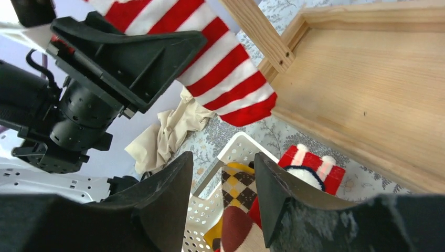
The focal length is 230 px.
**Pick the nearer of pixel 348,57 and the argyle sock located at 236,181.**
The argyle sock located at 236,181.

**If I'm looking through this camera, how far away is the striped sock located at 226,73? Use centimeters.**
22.2 centimeters.

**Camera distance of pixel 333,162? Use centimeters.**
25.1 centimeters.

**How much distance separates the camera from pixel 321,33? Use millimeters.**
484 millimeters.

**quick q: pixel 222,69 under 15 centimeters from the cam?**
No.

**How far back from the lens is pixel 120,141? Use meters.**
0.775 meters.

